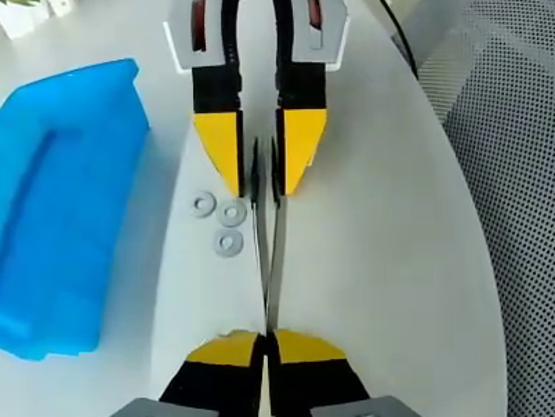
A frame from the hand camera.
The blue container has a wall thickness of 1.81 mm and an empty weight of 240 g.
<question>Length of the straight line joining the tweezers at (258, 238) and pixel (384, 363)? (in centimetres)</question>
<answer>8.9</answer>
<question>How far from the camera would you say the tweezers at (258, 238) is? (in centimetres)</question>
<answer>14.8</answer>
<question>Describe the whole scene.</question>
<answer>A white table with a curved edge holds a few small metal washers and a blue plastic container. Grippers with black and yellow fingers reach in from the top and bottom, with metal tweezers between them. A grey perforated surface is visible on the right.</answer>
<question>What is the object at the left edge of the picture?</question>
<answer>It is a blue plastic container.</answer>
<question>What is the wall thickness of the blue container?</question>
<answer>1.81 mm</answer>
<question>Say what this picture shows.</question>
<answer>Yellow-tipped gripper fingers are at the top and bottom of a white table, with a thin pair of metal tweezers between them.</answer>
